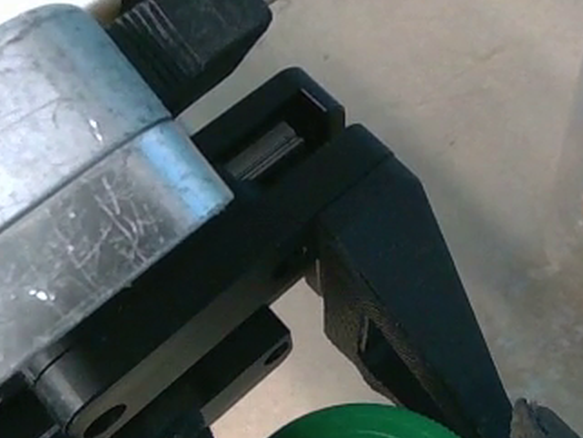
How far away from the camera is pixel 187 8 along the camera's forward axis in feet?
0.234

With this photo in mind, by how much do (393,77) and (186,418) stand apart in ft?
1.086

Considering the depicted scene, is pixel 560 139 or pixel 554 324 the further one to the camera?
pixel 560 139

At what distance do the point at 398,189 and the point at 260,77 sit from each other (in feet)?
0.990

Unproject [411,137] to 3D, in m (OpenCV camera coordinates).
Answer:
(0.064, -0.043, 0.372)

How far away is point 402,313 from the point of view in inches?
4.53

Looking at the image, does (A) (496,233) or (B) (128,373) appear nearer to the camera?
(B) (128,373)

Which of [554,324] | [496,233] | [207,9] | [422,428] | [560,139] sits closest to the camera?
[207,9]

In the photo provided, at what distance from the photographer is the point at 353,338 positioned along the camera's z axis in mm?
141

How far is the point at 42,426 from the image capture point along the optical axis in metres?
0.118

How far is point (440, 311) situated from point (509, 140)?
26.6 cm

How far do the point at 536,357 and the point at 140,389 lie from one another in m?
0.224

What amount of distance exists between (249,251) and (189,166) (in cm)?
5.4

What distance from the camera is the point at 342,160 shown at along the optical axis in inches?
4.85

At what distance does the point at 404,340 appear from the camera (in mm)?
116

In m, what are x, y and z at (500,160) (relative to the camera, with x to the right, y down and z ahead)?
(0.107, -0.030, 0.355)

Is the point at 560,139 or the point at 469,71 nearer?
the point at 560,139

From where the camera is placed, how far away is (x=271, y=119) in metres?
0.133

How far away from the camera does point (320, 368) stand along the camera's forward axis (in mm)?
312

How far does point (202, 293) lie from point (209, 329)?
12 millimetres

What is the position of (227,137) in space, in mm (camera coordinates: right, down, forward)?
(-11, -15, 129)

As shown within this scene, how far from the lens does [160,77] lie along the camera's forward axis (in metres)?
0.071

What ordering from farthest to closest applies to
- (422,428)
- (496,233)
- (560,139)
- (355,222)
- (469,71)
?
(469,71), (560,139), (496,233), (355,222), (422,428)
